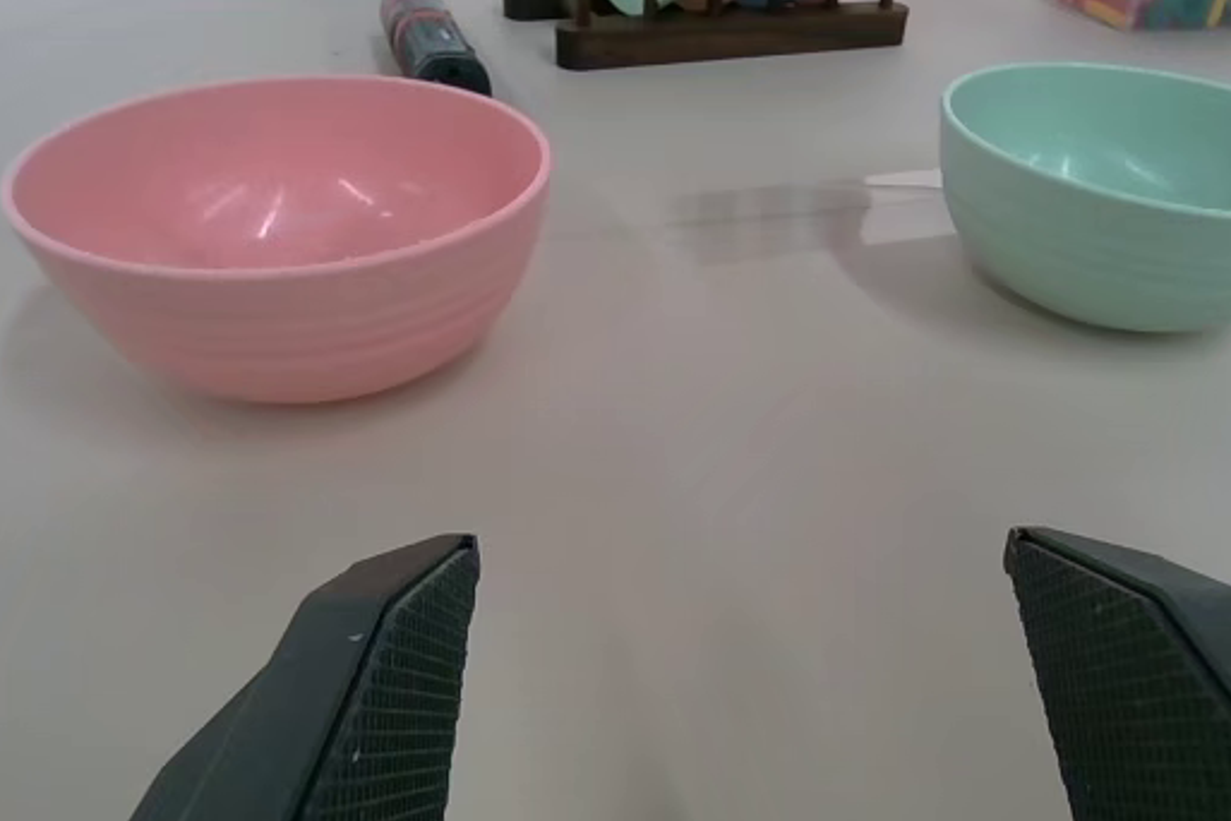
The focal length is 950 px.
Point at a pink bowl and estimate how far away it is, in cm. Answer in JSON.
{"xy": [277, 238], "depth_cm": 32.2}
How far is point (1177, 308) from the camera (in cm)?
28.7
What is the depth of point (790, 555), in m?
0.225
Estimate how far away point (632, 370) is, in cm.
28.5
